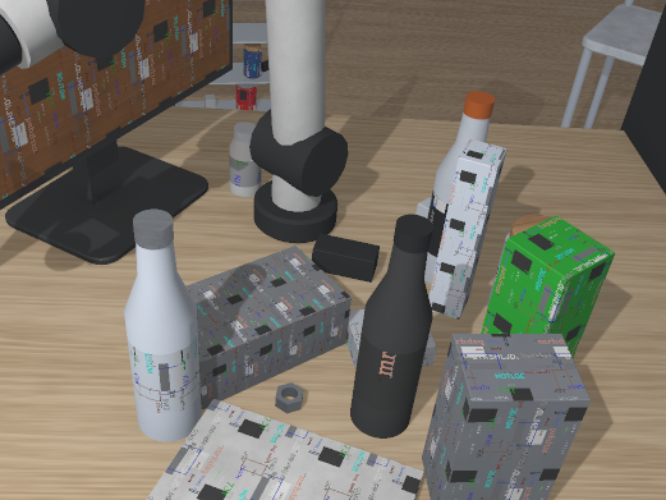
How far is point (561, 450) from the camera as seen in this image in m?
0.618

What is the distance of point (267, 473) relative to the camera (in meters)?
0.685

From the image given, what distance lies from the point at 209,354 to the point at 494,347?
0.264 meters

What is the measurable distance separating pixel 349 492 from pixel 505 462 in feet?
0.468

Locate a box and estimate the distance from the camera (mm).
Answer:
(547, 283), 689 mm

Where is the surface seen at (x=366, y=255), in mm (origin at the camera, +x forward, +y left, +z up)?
(918, -39, -6)

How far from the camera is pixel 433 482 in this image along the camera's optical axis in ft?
2.224

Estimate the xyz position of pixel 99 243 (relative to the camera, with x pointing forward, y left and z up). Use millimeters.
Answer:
(930, 277, 7)

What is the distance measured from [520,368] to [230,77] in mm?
2256

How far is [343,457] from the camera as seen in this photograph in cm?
70.6

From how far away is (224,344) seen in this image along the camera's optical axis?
2.401 ft

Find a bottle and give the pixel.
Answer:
[394,335]

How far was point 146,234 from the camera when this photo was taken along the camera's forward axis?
593 millimetres

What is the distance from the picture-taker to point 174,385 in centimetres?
67.6

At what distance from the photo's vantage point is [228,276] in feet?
2.661
